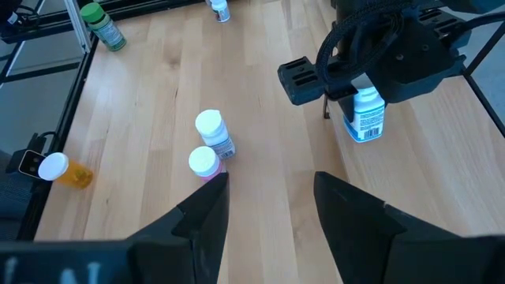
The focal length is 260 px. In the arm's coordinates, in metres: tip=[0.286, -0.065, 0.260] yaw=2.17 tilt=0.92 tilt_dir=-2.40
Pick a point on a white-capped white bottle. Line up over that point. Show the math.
White-capped white bottle: pixel (209, 122)
Spot straight below the gripper: (296, 259)
Error right in the image ≈ -0.103 m
Error up in the image ≈ 0.168 m
Image right, in the arm's axes = (cos(yaw), sin(yaw)) = (cos(2.17), sin(2.17)) = (-0.564, 0.826)
Image up, in the arm's axes = (-sin(yaw), cos(yaw)) = (-0.826, -0.564)
Move = error right * image right + error up * image up = -0.103 * (-0.564, 0.826) + 0.168 * (-0.826, -0.564) = (-0.081, -0.180) m
New position = tip + move = (0.286, -0.065) + (-0.081, -0.180) = (0.205, -0.245) m
Length of the move = sqrt((-0.081)^2 + (-0.180)^2) = 0.197 m
Already lined up (within 0.02 m)? 0.197 >= 0.02, so no
